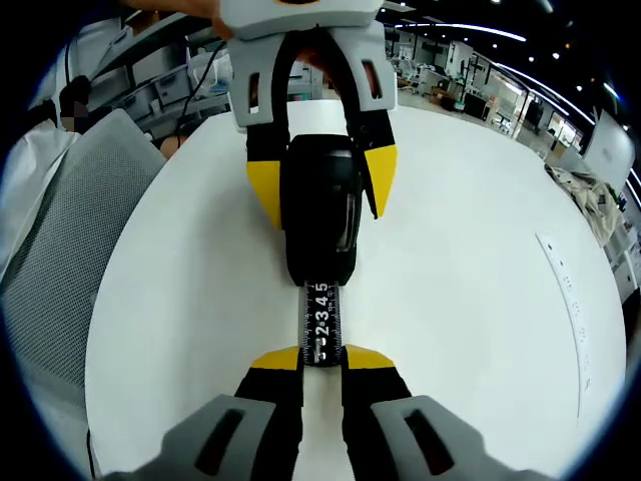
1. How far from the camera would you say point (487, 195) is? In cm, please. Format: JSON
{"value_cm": 22.8}
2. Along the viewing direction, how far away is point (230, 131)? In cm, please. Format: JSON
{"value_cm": 32.8}
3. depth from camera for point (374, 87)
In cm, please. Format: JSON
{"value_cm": 9.3}
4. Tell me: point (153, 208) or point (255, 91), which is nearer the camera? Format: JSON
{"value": "point (255, 91)"}
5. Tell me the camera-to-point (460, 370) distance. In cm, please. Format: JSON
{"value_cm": 11.1}
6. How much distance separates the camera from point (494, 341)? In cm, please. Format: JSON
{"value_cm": 12.0}
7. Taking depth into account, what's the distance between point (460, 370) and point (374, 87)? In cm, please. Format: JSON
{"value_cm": 19.3}
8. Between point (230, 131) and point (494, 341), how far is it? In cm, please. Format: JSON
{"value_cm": 47.8}
